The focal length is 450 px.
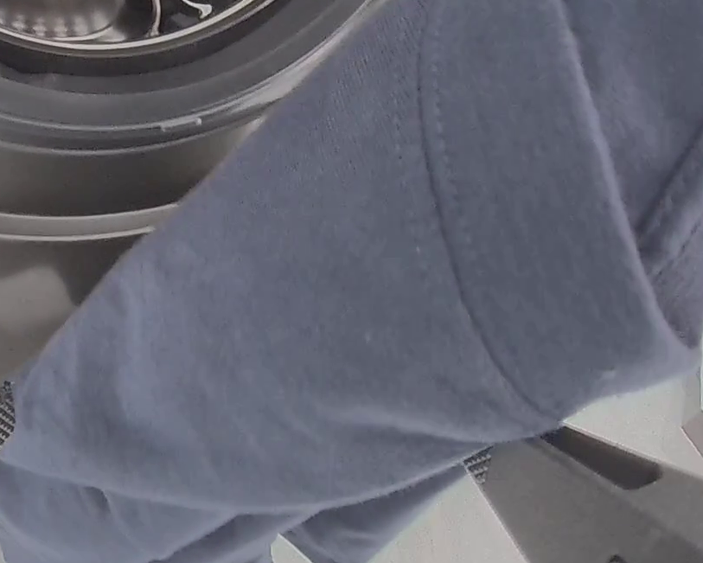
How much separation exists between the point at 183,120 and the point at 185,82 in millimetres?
20

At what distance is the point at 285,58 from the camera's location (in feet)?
0.697

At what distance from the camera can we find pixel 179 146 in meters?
0.217

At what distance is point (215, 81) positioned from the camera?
0.201 m

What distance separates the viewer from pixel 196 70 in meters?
0.204

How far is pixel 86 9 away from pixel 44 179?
28.7cm

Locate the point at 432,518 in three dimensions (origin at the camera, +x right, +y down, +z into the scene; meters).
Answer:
(0.115, 0.305, 0.584)

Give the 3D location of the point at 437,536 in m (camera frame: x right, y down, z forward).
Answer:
(0.120, 0.320, 0.564)

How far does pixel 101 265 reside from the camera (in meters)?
0.243

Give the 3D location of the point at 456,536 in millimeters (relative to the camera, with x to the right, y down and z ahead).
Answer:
(149, 331, 583)

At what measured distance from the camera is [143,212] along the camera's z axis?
0.235m

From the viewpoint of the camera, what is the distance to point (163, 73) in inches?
7.99

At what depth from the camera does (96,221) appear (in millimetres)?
219

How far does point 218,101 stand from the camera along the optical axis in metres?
0.209
